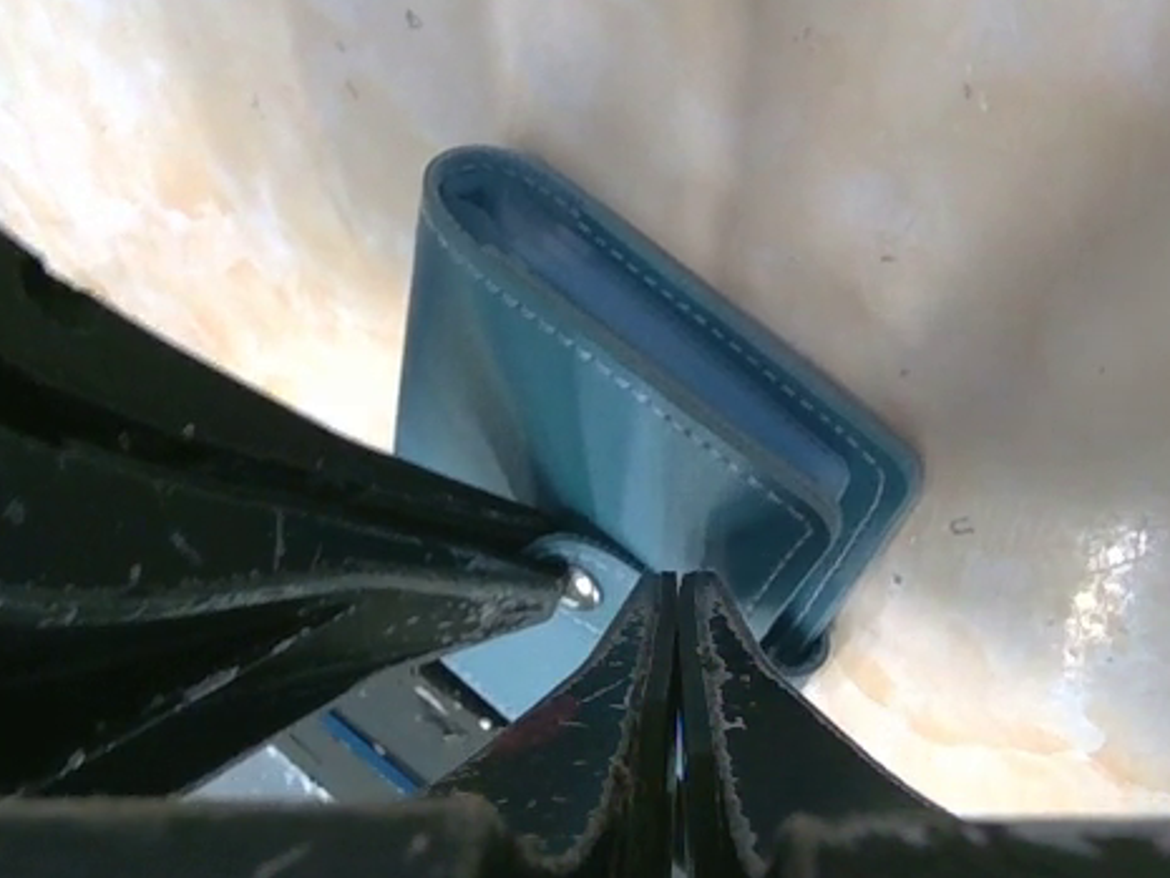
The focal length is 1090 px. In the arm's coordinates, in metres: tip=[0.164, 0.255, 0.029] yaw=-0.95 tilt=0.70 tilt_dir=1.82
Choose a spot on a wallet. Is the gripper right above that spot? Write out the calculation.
Wallet: pixel (610, 398)
Going straight down, the gripper lands at: (767, 518)
Error right in the image ~ -0.013 m
Error up in the image ~ 0.025 m
Image right, in the arm's axes = (cos(yaw), sin(yaw)) = (cos(-0.95), sin(-0.95)) = (0.582, -0.813)
Image up, in the arm's axes = (-sin(yaw), cos(yaw)) = (0.813, 0.582)
Move = error right * image right + error up * image up = -0.013 * (0.582, -0.813) + 0.025 * (0.813, 0.582) = (0.013, 0.025) m
New position = tip + move = (0.164, 0.255) + (0.013, 0.025) = (0.177, 0.280) m
Distance to move = sqrt(0.013**2 + 0.025**2) = 0.028 m
Lined up (within 0.02 m)? 0.028 >= 0.02, so no
